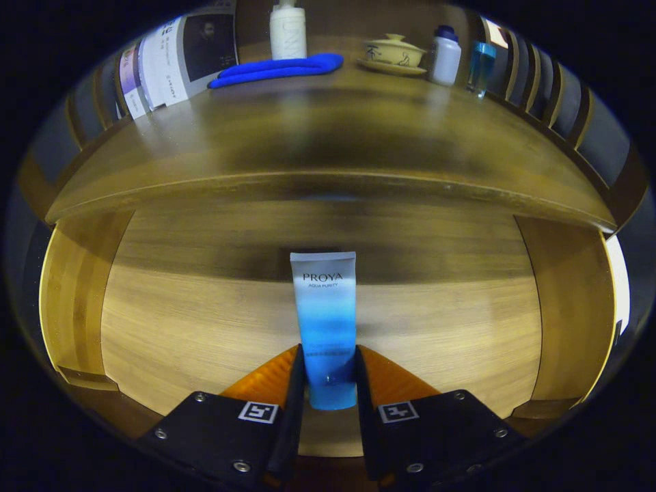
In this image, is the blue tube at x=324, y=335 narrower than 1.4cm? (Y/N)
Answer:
N.
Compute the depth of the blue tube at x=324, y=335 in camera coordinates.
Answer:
123mm or so.
